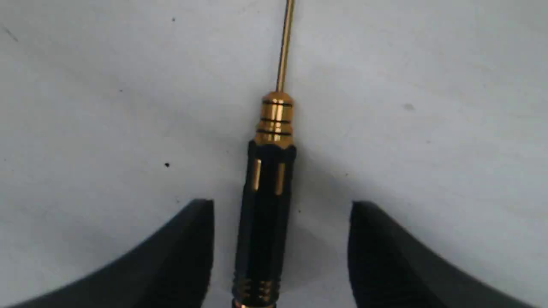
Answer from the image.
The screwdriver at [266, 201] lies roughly 0.8 in from the fingertips.
